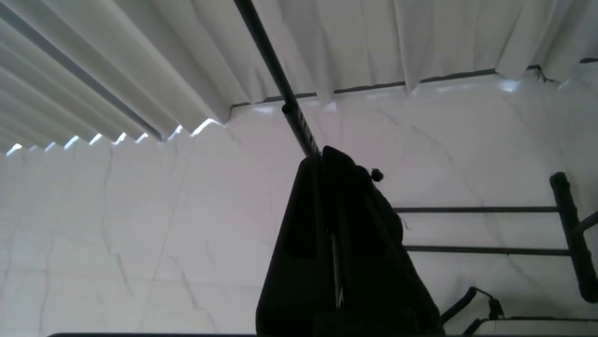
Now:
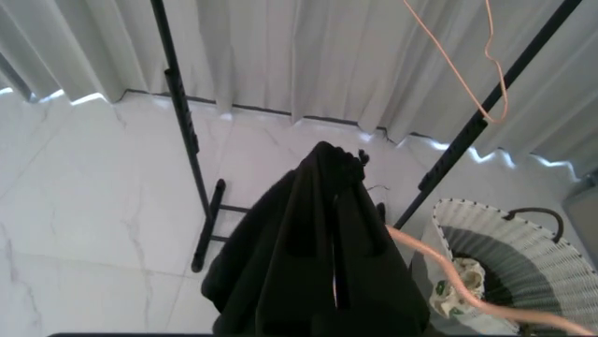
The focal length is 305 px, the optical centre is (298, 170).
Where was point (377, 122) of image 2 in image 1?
[529, 61]
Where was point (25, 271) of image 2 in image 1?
[201, 298]
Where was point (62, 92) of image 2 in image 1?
[180, 126]
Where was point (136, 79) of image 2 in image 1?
[237, 93]
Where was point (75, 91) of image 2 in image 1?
[190, 122]
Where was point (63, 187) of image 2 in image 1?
[206, 216]
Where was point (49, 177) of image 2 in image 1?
[194, 208]
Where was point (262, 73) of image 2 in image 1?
[362, 48]
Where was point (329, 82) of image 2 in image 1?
[448, 32]
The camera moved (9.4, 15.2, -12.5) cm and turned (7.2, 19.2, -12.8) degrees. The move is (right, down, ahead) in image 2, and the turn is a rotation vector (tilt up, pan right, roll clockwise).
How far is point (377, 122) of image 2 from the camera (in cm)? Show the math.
In image 1: (529, 61)
Lens distortion: small
Without the rotation = (529, 61) rotated by (-7.2, -19.2, 12.8) degrees = (404, 150)
Disparity in y = 150 - 122 = 28 px
Pixels from centre = 150 - 170 = -20 px
Depth = (focal length × move down - pixels from centre × move ahead) / disparity = (305 × 15.2 - (-20) × (-12.5)) / 28 = (4636 - 250) / 28 = 4386 / 28 = 156.6 cm
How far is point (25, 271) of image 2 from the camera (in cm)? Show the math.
In image 1: (201, 298)
Lens distortion: small
Without the rotation = (201, 298) rotated by (-7.2, -19.2, 12.8) degrees = (16, 334)
Disparity in y = 334 - 271 = 63 px
Pixels from centre = 334 - 170 = 164 px
Depth = (focal length × move down - pixels from centre × move ahead) / disparity = (305 × 15.2 - 164 × (-12.5)) / 63 = (4636 - (-2050)) / 63 = 6686 / 63 = 106.1 cm
